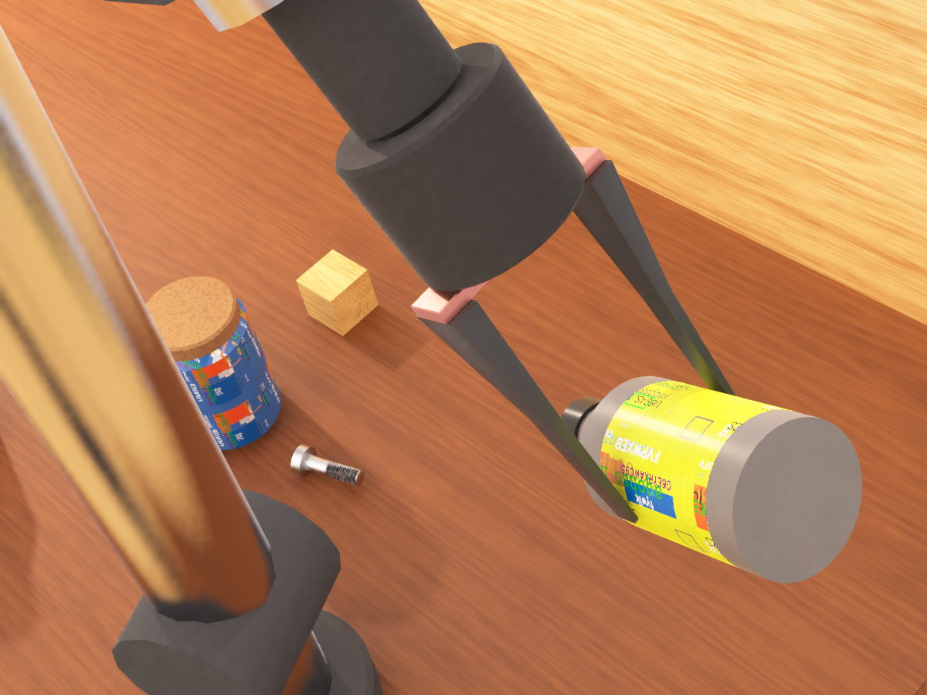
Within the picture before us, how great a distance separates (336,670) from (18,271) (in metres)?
0.418

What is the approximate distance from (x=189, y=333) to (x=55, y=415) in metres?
0.366

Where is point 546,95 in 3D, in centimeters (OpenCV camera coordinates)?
(9.0, -27.3, 159.1)

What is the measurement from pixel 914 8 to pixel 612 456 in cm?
70.8

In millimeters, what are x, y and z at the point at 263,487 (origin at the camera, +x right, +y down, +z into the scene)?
(-147, 104, 1086)

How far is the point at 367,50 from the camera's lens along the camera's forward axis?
1.554ft

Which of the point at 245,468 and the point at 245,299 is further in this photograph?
the point at 245,299

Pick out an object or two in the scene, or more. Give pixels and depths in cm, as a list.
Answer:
- jar (218, 357): 104.0 cm
- bottle (724, 474): 51.9 cm

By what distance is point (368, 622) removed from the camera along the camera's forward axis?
0.994 meters

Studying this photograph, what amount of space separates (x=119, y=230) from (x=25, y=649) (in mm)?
420

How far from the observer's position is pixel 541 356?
1.123m

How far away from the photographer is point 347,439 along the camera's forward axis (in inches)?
43.41

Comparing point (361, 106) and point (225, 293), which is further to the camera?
point (225, 293)

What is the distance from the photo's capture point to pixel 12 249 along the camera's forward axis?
59.6 centimetres

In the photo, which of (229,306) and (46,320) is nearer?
(46,320)

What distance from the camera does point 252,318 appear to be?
120.4cm

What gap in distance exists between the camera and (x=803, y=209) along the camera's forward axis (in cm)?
140.2

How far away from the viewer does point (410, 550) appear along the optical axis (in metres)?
1.027
